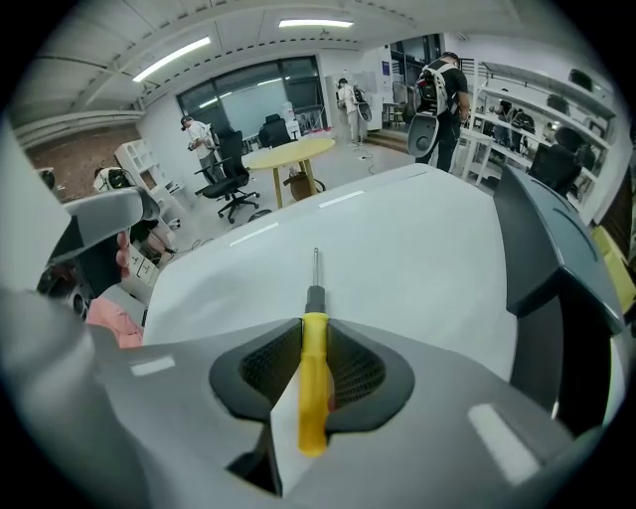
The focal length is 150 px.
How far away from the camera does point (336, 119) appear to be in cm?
318.9

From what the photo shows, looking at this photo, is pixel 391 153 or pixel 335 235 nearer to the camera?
pixel 335 235

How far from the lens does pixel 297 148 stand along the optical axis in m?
0.88

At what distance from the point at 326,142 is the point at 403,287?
1029 millimetres

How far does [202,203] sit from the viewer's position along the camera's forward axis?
9.060 feet

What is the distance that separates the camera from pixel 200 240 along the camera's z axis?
1.81 meters

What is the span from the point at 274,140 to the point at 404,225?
3.76 m

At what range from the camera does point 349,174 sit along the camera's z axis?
7.183ft

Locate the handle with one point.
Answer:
[313,369]

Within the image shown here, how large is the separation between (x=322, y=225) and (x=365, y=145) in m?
4.07

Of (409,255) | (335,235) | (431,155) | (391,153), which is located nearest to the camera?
(409,255)

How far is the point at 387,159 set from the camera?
2.42 m

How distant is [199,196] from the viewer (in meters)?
3.19

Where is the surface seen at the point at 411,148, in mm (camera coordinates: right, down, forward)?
(1009, -1052, 1251)

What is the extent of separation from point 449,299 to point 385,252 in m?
0.08

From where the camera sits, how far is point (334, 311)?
132 millimetres

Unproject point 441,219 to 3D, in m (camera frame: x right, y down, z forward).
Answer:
(0.171, -0.040, 0.167)

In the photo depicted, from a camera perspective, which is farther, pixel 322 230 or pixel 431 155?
pixel 431 155
